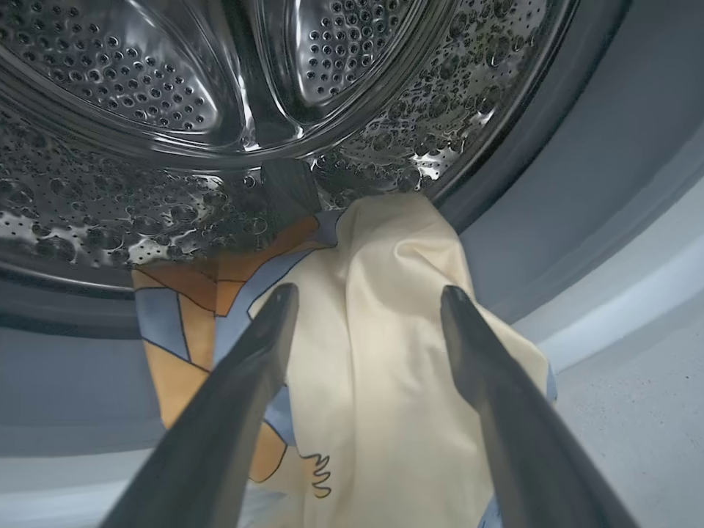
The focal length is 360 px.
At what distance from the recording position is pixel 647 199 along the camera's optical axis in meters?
0.112

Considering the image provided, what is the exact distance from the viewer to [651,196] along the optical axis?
4.39 inches

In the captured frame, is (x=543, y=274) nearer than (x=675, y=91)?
No

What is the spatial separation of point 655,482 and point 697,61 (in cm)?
63.8

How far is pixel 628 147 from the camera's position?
0.112 meters

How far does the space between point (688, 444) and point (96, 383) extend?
29.82 inches

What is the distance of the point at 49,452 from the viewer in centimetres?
17.8

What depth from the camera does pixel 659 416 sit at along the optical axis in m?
0.530

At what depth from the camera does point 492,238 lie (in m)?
0.179

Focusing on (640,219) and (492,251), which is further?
(492,251)

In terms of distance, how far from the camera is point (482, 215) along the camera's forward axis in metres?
0.185

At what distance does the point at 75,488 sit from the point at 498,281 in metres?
0.275

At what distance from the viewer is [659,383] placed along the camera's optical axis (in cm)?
56.3

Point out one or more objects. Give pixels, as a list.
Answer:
- drum (133, 88)

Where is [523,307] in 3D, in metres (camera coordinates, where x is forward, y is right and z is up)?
(0.169, 0.083, -0.022)

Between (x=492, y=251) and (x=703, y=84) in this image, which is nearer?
(x=703, y=84)

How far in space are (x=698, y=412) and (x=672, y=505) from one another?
174mm

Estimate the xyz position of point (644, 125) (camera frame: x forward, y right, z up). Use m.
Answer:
(0.105, 0.093, 0.044)
